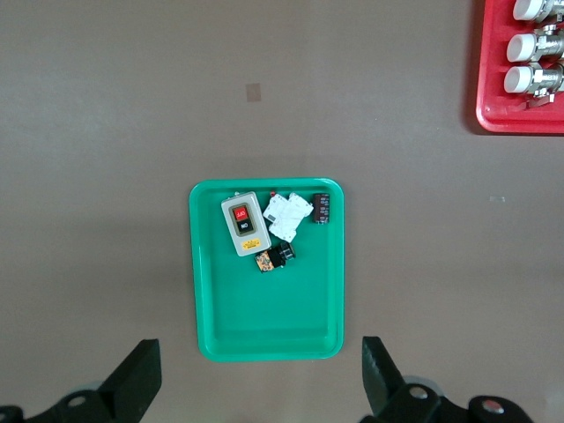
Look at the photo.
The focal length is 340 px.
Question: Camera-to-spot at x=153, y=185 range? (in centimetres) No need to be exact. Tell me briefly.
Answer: I'd estimate 60 centimetres.

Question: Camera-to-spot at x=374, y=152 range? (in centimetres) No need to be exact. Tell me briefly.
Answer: I'd estimate 60 centimetres.

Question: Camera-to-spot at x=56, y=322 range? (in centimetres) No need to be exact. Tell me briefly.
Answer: I'd estimate 63 centimetres.

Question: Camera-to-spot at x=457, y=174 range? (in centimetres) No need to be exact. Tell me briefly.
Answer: I'd estimate 61 centimetres.

